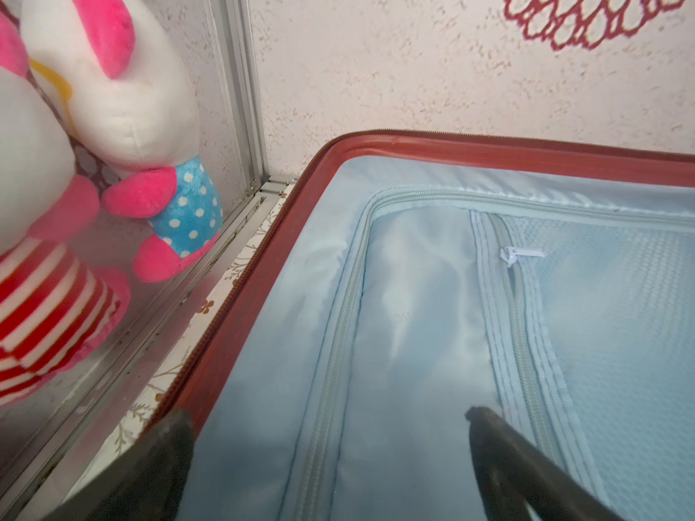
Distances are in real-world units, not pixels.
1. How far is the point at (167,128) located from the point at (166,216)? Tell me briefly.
About 6.8 cm, straight-line.
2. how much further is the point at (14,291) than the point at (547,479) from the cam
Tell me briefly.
7.3 cm, approximately.
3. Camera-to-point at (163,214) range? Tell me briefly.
That's 22.5 cm.
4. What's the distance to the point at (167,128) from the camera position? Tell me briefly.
Around 18.7 cm.
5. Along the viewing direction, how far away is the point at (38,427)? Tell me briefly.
19.7 cm.
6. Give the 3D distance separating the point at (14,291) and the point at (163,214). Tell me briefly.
Just about 10.2 cm.
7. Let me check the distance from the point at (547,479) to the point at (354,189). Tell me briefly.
Straight line: 16.4 cm.
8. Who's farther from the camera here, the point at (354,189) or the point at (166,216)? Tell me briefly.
Farther: the point at (166,216)
